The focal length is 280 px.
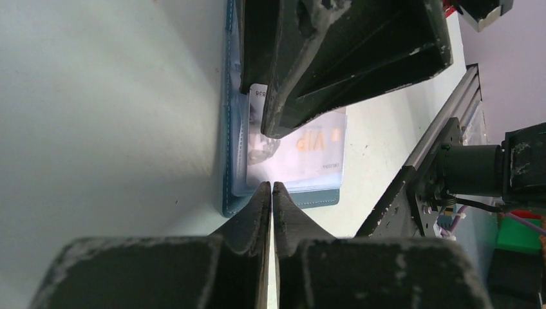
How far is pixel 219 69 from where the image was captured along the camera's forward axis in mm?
146

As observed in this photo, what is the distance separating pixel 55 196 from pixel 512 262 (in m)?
0.770

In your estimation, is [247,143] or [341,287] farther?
[247,143]

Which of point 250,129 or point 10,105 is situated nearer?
point 10,105

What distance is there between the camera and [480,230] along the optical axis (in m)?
0.532

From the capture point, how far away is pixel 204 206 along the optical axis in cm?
13.9

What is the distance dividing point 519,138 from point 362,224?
21.0cm

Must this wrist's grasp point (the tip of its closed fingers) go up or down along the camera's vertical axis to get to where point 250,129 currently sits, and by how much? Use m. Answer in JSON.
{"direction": "up", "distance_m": 0.032}

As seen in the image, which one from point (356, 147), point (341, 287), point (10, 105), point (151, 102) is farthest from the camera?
point (356, 147)

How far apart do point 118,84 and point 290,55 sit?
2.99 inches

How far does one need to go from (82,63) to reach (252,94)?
0.074 metres

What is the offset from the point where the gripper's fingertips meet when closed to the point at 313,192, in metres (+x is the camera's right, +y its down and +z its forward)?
(0.028, 0.007, 0.040)

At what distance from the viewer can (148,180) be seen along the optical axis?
121 mm

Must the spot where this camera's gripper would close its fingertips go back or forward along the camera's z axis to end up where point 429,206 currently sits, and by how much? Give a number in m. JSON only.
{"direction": "forward", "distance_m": 0.173}

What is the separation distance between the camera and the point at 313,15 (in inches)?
2.53

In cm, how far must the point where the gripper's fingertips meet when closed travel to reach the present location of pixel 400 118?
21.3

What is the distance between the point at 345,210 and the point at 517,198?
8.03 inches

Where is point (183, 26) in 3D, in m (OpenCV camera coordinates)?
(-0.044, -0.062, 0.133)

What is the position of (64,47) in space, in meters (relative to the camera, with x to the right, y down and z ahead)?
(-0.078, -0.040, 0.102)

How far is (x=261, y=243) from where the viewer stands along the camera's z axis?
0.230 feet

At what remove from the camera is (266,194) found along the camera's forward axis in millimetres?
123

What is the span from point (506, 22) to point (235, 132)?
596mm

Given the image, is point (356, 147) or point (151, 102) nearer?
point (151, 102)

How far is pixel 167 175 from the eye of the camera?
5.00 inches

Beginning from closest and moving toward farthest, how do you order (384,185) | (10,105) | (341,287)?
(341,287), (10,105), (384,185)

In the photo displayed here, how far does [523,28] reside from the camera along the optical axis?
0.478m

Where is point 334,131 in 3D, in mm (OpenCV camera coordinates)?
(42, -17, 192)
